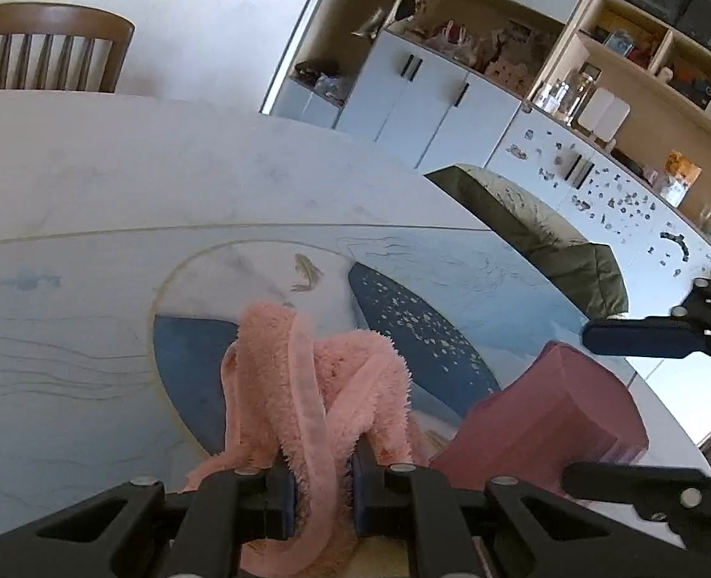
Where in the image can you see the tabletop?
(15,358)

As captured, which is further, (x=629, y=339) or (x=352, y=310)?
(x=352, y=310)

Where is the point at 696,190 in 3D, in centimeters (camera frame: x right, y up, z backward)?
(151.2, 48.1, -166.7)

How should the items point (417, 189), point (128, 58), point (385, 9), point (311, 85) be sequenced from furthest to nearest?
point (311, 85)
point (385, 9)
point (128, 58)
point (417, 189)

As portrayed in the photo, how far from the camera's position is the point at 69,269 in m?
0.231

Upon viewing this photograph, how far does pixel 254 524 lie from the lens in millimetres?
90

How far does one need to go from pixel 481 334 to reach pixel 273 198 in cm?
21.7

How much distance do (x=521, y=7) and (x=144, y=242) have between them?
225.6cm

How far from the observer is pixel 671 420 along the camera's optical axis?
47.6 centimetres

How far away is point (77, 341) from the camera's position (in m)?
0.196

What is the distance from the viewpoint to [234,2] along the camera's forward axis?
3.441ft

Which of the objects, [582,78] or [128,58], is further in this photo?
[582,78]

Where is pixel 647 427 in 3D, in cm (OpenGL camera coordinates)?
(31.6, -13.6, -41.9)

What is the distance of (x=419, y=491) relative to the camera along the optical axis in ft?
0.288

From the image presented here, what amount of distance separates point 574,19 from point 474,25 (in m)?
0.618

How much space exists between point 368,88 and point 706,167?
171.6 centimetres

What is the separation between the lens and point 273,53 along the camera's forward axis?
1.240 metres

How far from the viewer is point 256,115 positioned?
62.3 centimetres
